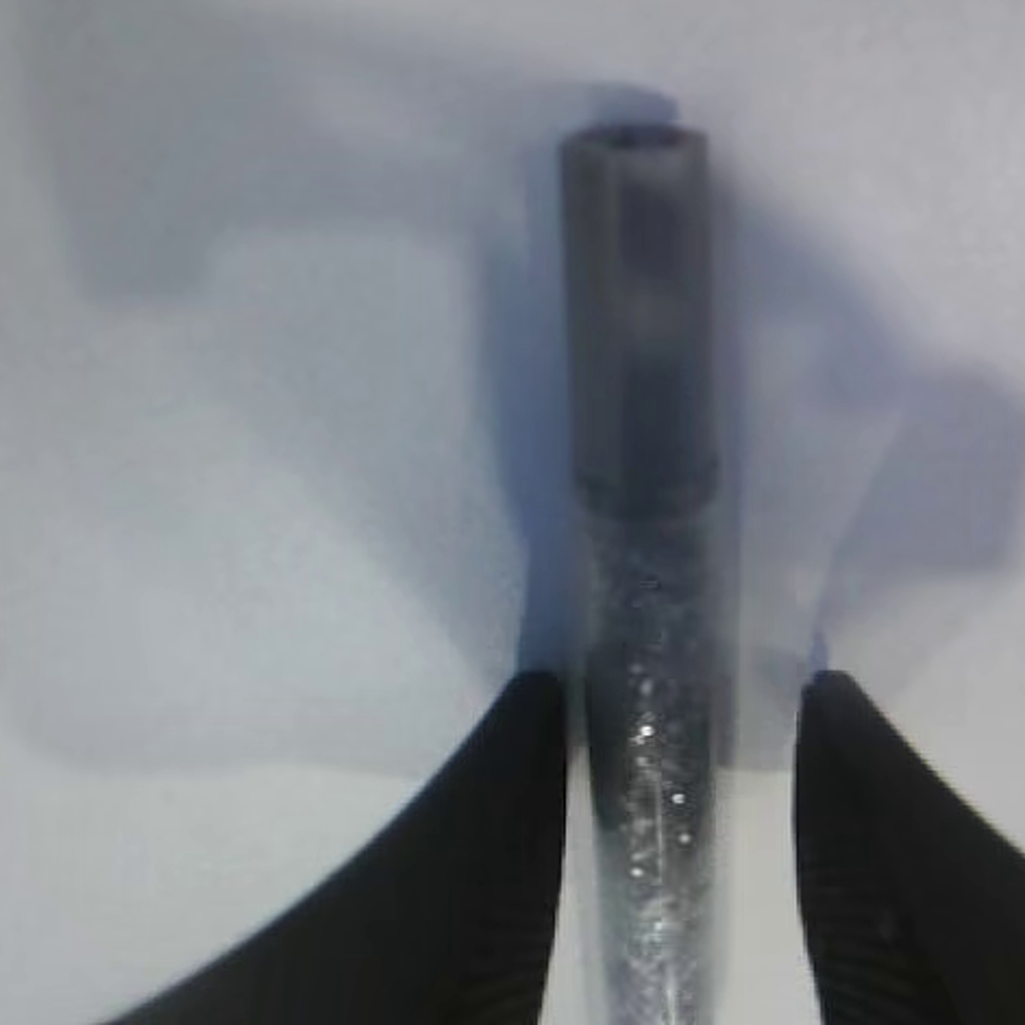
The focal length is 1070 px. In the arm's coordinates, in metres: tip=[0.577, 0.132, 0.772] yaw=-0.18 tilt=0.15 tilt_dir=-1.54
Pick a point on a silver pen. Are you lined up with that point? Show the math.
Silver pen: pixel (649, 634)
Spot straight below the gripper: (682, 749)
Gap right in the picture ~ -0.003 m
Gap up in the picture ~ 0.023 m
Picture right, in the arm's axes = (cos(yaw), sin(yaw)) = (cos(-0.18), sin(-0.18)) = (0.984, -0.179)
Picture up, in the arm's axes = (-sin(yaw), cos(yaw)) = (0.179, 0.984)
Move = gap right * picture right + gap up * picture up = -0.003 * (0.984, -0.179) + 0.023 * (0.179, 0.984) = (0.001, 0.023) m
Goal = tip + move = (0.577, 0.132) + (0.001, 0.023) = (0.578, 0.155) m
Distance to move = sqrt(0.001**2 + 0.023**2) = 0.023 m
Lined up (within 0.02 m)? 0.023 >= 0.02, so no
